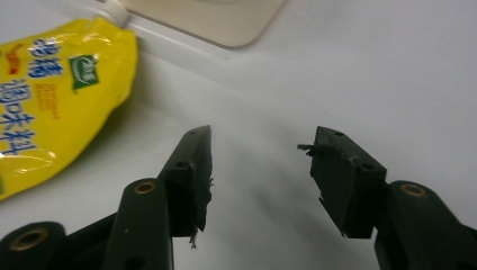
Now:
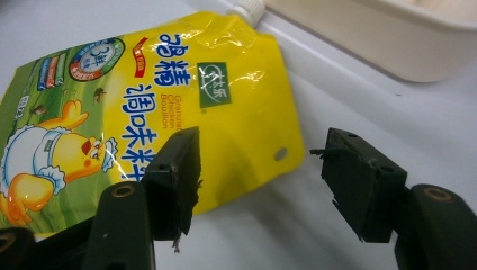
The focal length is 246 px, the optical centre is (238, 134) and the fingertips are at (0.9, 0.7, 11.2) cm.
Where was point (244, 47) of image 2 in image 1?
[109, 41]
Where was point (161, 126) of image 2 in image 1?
[37, 110]
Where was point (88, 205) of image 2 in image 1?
out of view
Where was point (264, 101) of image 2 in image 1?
[127, 78]
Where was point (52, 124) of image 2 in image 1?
out of view
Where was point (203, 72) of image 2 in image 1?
[74, 64]
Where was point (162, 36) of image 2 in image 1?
[36, 41]
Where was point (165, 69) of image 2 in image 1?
[39, 65]
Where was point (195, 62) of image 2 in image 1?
[67, 57]
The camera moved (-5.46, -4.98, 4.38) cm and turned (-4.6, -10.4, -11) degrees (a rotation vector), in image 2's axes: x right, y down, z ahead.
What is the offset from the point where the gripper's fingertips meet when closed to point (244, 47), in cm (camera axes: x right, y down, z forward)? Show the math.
Match in image 1: (109, 41)
Lens distortion: small
With the camera's turn undone = (109, 41) rotated by (4.6, 10.4, 11) degrees = (178, 7)
Shift in x = 178 - 244 = -66 px
Pixels from centre = 178 - 238 = -60 px
Depth = (focal length * move right - pixels from centre * move ahead) / shift = (246 * (-5.46) - (-60) * 4.38) / (-66) = (-1343.16 - (-262.8)) / (-66) = -1080.36 / (-66) = 16.4 cm
Right of the camera = (x - centre x) * depth / focal length = (244 - 238) * 16.4 / 246 = 0.4 cm
Down from the camera = (y - centre y) * depth / focal length = (47 - 134) * 16.4 / 246 = -5.8 cm
Offset = (right, down, depth) - fingertips = (0.4, -5.8, 16.4) - (0.9, 0.7, 11.2) = (-0.5, -6.5, 5.2) cm
If I closed now, would that point be between the fingertips? no
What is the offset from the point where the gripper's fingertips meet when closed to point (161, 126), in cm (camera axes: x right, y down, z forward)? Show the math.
Match in image 1: (37, 110)
Lens distortion: small
With the camera's turn undone = (37, 110) rotated by (4.6, 10.4, 11) degrees = (109, 64)
Shift in y = 64 - 126 = -62 px
Pixels from centre = 64 - 134 = -70 px
Depth = (focal length * move down - pixels from centre * move ahead) / shift = (246 * (-4.98) - (-70) * 4.38) / (-62) = (-1225.08 - (-306.6)) / (-62) = -918.48 / (-62) = 14.8 cm
Right of the camera = (x - centre x) * depth / focal length = (161 - 238) * 14.8 / 246 = -4.6 cm
Down from the camera = (y - centre y) * depth / focal length = (126 - 134) * 14.8 / 246 = -0.5 cm
Offset = (right, down, depth) - fingertips = (-4.6, -0.5, 14.8) - (0.9, 0.7, 11.2) = (-5.5, -1.2, 3.6) cm
If I closed now, would that point be between the fingertips? no
